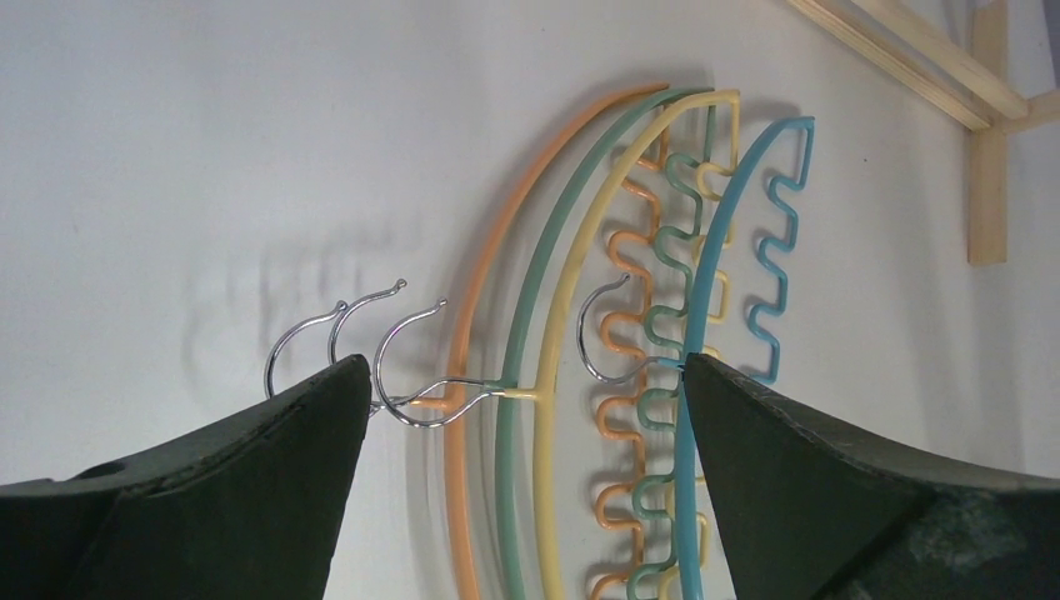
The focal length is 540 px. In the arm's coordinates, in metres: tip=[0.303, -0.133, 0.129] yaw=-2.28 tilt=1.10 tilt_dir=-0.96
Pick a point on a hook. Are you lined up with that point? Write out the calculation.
Hook: pixel (491, 393)
Where the gripper would land if lowered straight down: (420, 377)
Error right in the picture ~ 0.030 m
Error up in the picture ~ -0.007 m
Picture right, in the arm's axes = (cos(yaw), sin(yaw)) = (cos(-2.28), sin(-2.28)) = (-0.651, -0.759)
Picture up, in the arm's axes = (-sin(yaw), cos(yaw)) = (0.759, -0.651)
Move = error right * picture right + error up * picture up = 0.030 * (-0.651, -0.759) + (-0.007) * (0.759, -0.651) = (-0.025, -0.018) m
New position = tip + move = (0.303, -0.133) + (-0.025, -0.018) = (0.278, -0.151) m
Length of the move = sqrt((-0.025)**2 + (-0.018)**2) = 0.031 m
Lined up (within 0.02 m)? 0.031 >= 0.02, so no
